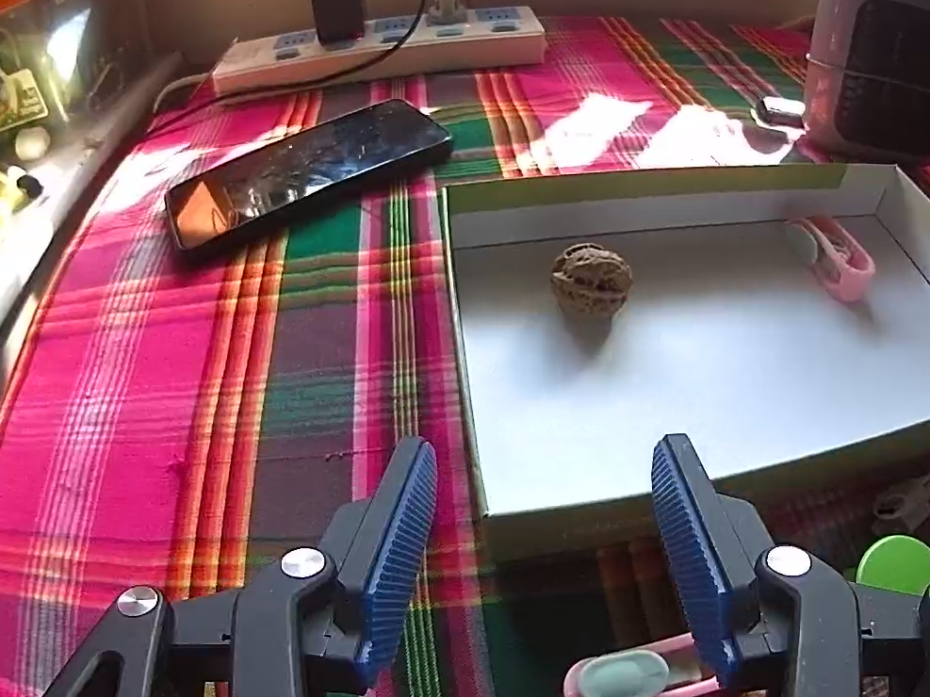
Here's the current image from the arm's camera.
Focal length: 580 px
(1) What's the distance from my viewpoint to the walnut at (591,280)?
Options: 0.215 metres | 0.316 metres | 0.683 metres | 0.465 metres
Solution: 0.215 metres
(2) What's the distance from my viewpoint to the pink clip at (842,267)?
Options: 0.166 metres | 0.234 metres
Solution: 0.234 metres
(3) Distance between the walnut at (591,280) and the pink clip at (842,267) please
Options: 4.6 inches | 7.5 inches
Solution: 4.6 inches
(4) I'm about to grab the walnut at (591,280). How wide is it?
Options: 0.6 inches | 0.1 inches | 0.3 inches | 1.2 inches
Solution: 1.2 inches
